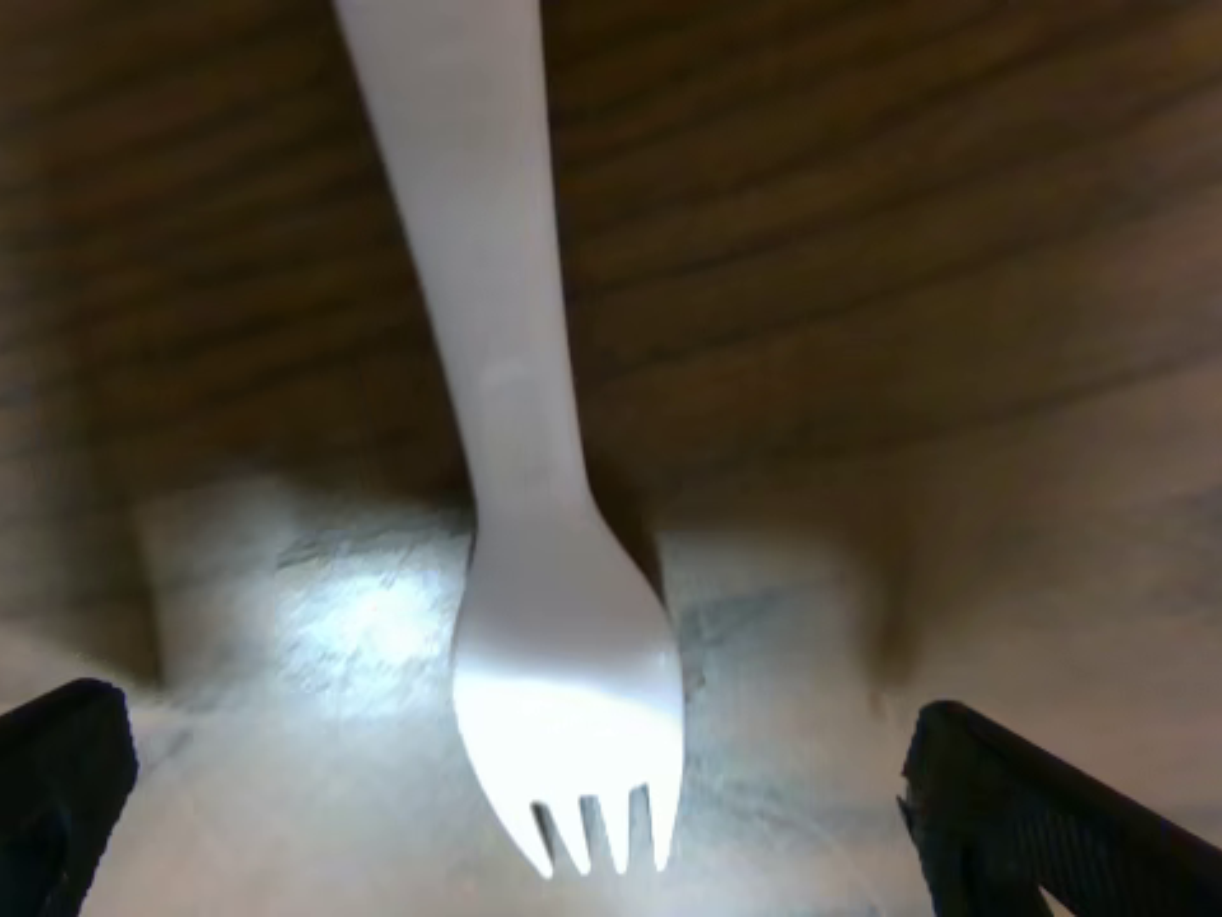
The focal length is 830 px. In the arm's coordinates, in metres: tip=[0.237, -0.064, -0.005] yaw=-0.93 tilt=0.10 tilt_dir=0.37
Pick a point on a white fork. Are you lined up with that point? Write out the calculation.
White fork: pixel (525, 485)
Where the gripper would land: (509, 745)
Gap right in the image ~ 0.002 m
Gap up in the image ~ 0.031 m
Image right, in the arm's axes = (cos(yaw), sin(yaw)) = (cos(-0.93), sin(-0.93)) = (0.598, -0.802)
Image up, in the arm's axes = (-sin(yaw), cos(yaw)) = (0.802, 0.598)
Move = gap right * image right + gap up * image up = 0.002 * (0.598, -0.802) + 0.031 * (0.802, 0.598) = (0.026, 0.017) m
Target = tip + move = (0.237, -0.064) + (0.026, 0.017) = (0.263, -0.047) m
Distance to move = sqrt(0.026**2 + 0.017**2) = 0.031 m
Lined up (within 0.02 m)? 0.031 >= 0.02, so no
